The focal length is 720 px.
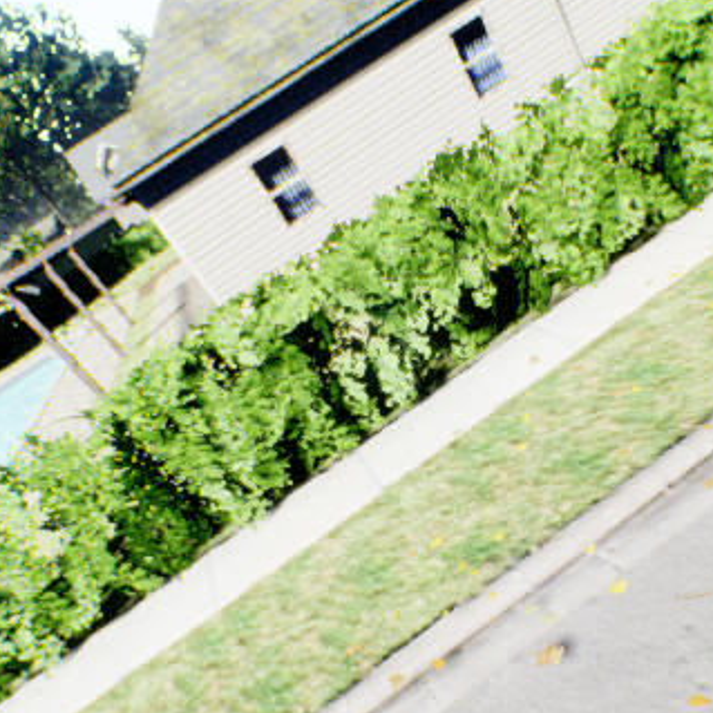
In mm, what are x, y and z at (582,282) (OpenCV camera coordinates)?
(2406, -747, 7422)

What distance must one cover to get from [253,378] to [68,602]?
2.70 m

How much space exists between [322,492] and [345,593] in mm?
1718

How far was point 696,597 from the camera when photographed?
352cm

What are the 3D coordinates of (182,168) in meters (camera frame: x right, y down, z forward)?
(-3.28, -3.56, 15.33)

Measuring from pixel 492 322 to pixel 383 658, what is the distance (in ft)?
15.6

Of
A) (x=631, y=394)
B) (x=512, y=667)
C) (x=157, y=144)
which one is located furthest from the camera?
(x=157, y=144)

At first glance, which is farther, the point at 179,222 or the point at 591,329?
the point at 179,222

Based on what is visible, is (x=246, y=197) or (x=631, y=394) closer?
(x=631, y=394)

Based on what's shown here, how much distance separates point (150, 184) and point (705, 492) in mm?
13306

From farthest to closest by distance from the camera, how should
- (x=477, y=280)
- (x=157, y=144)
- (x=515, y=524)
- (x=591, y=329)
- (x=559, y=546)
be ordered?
1. (x=157, y=144)
2. (x=477, y=280)
3. (x=591, y=329)
4. (x=515, y=524)
5. (x=559, y=546)

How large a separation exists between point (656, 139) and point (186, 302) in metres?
17.7

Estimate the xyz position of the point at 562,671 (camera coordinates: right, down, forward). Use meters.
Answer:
(1.14, 1.74, 3.64)

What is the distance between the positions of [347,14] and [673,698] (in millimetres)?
15015

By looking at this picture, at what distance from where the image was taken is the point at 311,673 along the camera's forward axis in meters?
4.69

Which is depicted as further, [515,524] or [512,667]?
[515,524]

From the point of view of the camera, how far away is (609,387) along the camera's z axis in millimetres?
5541

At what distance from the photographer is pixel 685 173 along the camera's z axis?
760 cm

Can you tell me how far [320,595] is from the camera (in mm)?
5420

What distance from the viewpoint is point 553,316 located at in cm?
729

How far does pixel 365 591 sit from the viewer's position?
5130mm

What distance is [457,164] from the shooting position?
753cm

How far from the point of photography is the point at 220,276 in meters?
15.9
